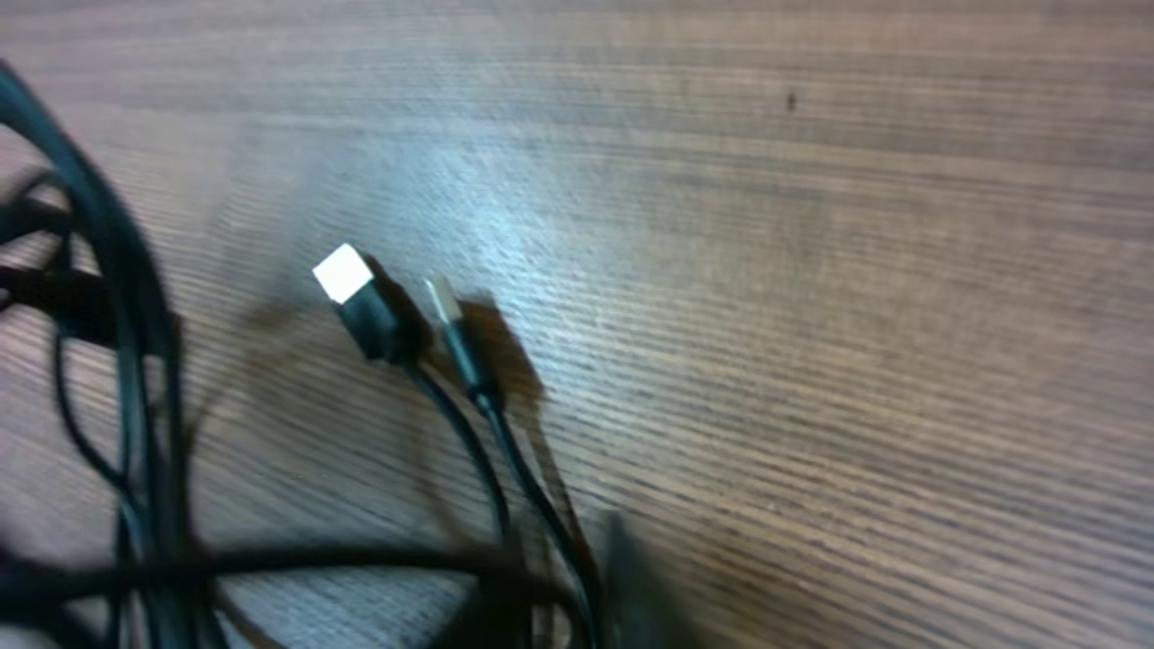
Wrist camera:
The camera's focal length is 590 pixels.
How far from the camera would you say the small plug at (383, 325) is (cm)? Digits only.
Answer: 14
